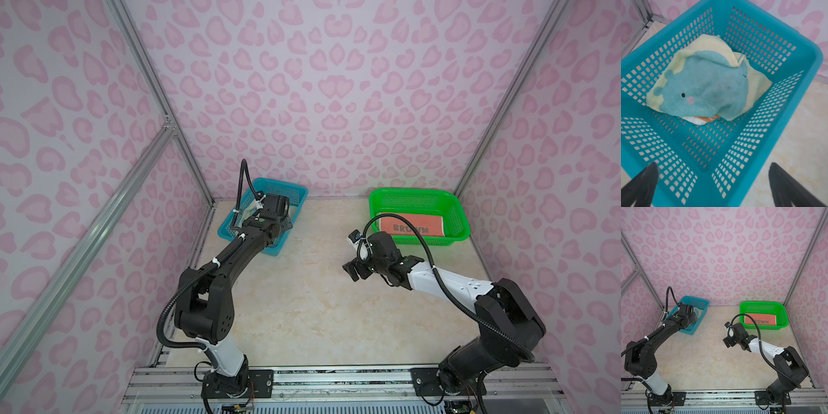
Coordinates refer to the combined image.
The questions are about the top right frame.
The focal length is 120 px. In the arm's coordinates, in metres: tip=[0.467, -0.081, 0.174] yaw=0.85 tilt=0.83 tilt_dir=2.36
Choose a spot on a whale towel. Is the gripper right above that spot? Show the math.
Whale towel: pixel (705, 84)
Where the gripper would land: (706, 157)
Error right in the picture ≈ -0.006 m
Error up in the picture ≈ 0.134 m
Picture right, in the arm's axes = (cos(yaw), sin(yaw)) = (cos(0.85), sin(0.85)) = (0.660, 0.751)
Picture up, in the arm's axes = (-sin(yaw), cos(yaw)) = (-0.751, 0.660)
Move = error right * picture right + error up * picture up = -0.006 * (0.660, 0.751) + 0.134 * (-0.751, 0.660) = (-0.105, 0.084) m
Target = tip + move = (0.467, -0.081) + (-0.105, 0.084) = (0.362, 0.003) m
Length of the move = sqrt((-0.105)^2 + 0.084^2) = 0.134 m
Lined up (within 0.02 m)? 0.134 >= 0.02, so no
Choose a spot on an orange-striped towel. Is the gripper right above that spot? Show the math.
Orange-striped towel: pixel (706, 120)
Where the gripper would land: (706, 157)
Error right in the picture ≈ -0.001 m
Error up in the picture ≈ 0.072 m
Picture right, in the arm's axes = (cos(yaw), sin(yaw)) = (cos(0.85), sin(0.85)) = (0.660, 0.751)
Picture up, in the arm's axes = (-sin(yaw), cos(yaw)) = (-0.751, 0.660)
Move = error right * picture right + error up * picture up = -0.001 * (0.660, 0.751) + 0.072 * (-0.751, 0.660) = (-0.055, 0.047) m
Target = tip + move = (0.467, -0.081) + (-0.055, 0.047) = (0.412, -0.034) m
Length of the move = sqrt((-0.055)^2 + 0.047^2) = 0.072 m
Lined up (within 0.02 m)? 0.072 >= 0.02, so no
